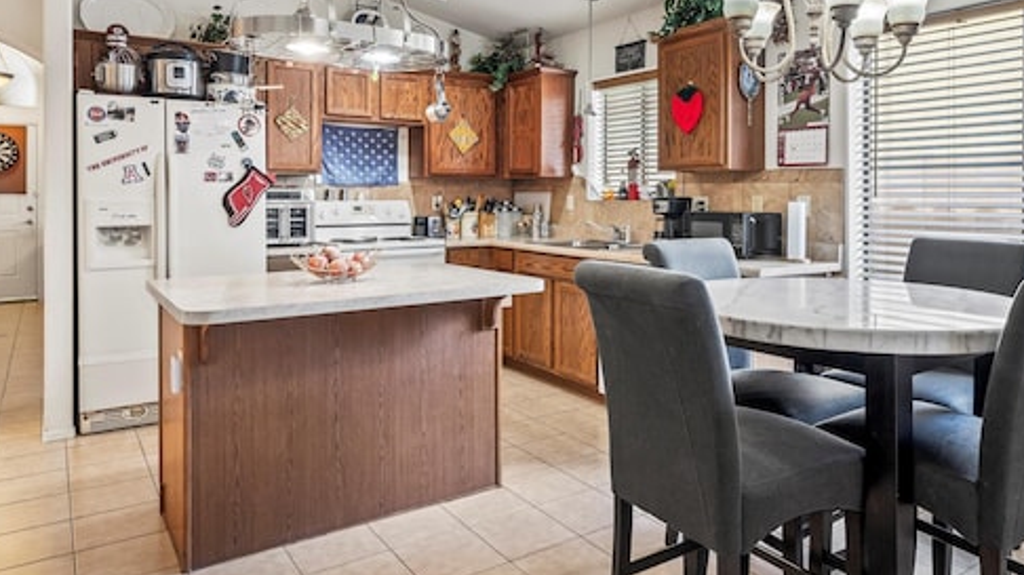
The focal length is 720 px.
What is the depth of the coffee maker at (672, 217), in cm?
425.8
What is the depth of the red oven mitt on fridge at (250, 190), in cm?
413.5
